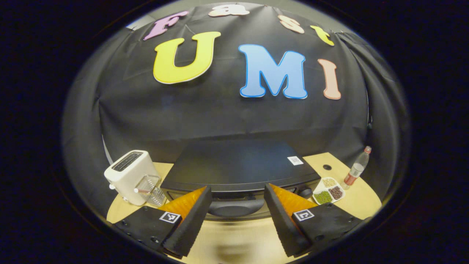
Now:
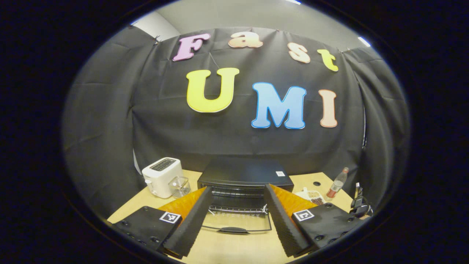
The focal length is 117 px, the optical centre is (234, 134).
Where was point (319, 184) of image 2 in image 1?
[330, 167]
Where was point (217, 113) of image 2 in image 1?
[193, 83]
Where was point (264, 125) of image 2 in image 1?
[257, 94]
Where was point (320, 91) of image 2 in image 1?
[319, 60]
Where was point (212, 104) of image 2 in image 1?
[185, 71]
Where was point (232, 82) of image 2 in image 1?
[211, 44]
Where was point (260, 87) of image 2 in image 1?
[248, 49]
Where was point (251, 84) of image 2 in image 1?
[237, 46]
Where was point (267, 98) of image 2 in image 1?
[259, 61]
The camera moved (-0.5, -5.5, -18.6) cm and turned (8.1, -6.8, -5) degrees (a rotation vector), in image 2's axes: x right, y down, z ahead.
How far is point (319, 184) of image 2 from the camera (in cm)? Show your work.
In image 1: (330, 167)
Lens distortion: too large to triangulate
Estimated depth ≈ 51.6 cm
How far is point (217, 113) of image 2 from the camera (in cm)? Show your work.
In image 1: (193, 83)
Lens distortion: too large to triangulate
Estimated depth ≈ 64.7 cm
